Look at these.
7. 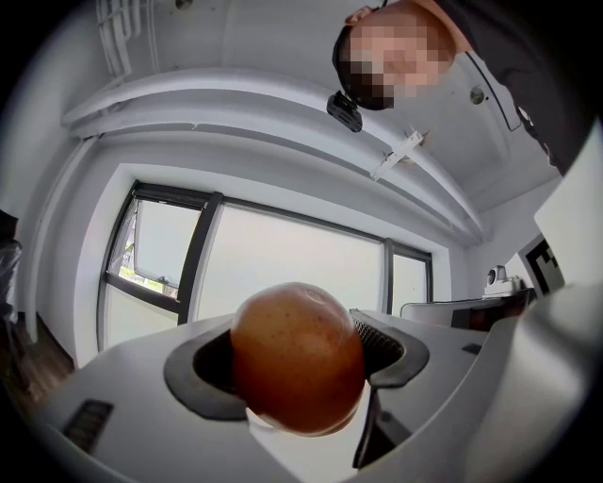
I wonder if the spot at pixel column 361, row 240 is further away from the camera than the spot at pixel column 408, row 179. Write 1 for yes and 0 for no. 1
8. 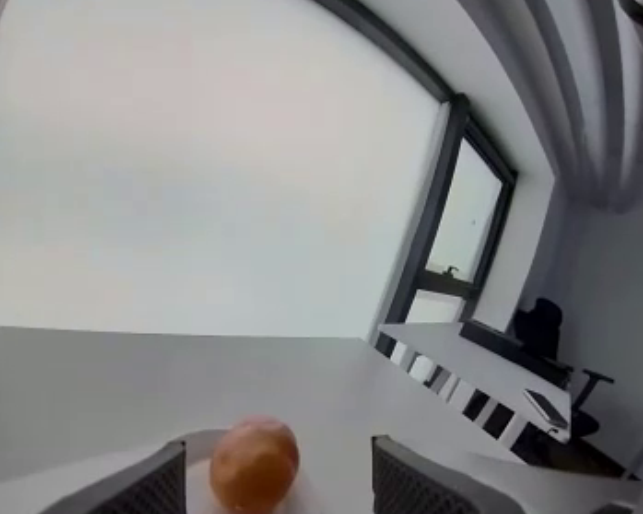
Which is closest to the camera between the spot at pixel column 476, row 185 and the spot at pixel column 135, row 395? spot at pixel column 135, row 395
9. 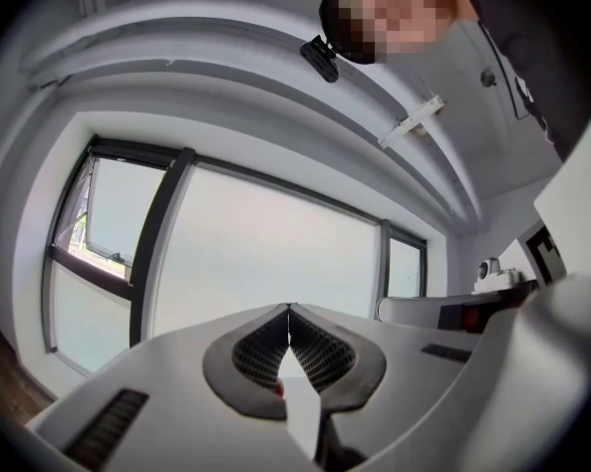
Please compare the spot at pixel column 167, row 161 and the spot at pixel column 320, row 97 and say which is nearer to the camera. spot at pixel column 320, row 97
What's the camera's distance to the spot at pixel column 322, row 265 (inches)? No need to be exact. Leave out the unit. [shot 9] 41
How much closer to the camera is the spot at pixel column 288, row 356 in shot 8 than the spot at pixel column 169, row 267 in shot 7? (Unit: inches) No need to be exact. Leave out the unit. 14
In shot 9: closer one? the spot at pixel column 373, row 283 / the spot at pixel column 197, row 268 spot at pixel column 197, row 268
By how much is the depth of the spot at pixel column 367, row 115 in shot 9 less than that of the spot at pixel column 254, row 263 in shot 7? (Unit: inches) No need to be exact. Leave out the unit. 17
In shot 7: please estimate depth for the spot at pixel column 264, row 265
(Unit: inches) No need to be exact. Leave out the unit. 41
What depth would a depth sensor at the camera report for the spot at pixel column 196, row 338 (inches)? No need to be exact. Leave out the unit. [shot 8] 18
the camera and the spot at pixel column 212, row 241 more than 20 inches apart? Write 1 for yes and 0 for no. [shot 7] 1
